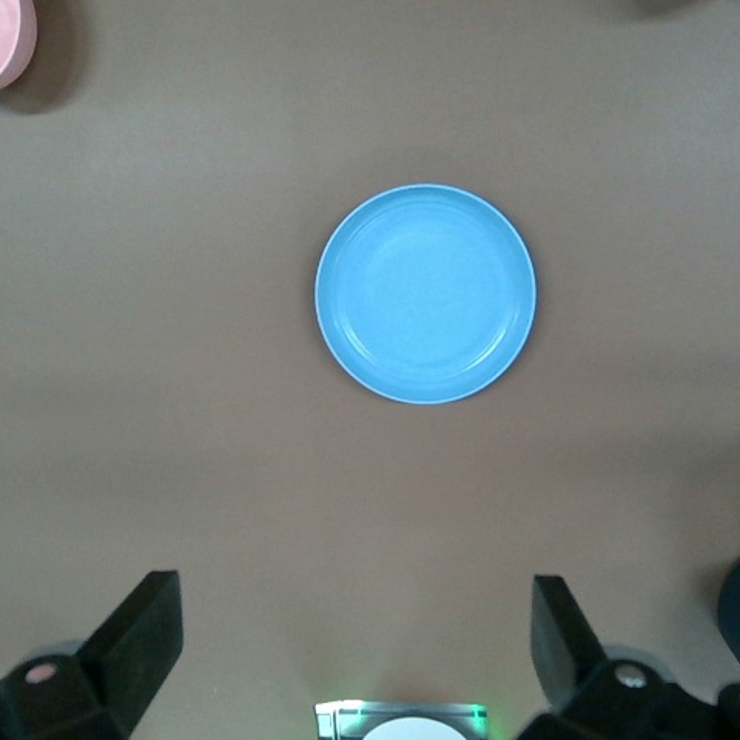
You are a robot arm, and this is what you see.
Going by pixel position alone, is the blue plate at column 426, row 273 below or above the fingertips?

above

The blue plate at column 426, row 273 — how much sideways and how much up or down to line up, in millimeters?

37 millimetres right; 105 millimetres up

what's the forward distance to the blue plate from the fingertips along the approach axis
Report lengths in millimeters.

403 millimetres

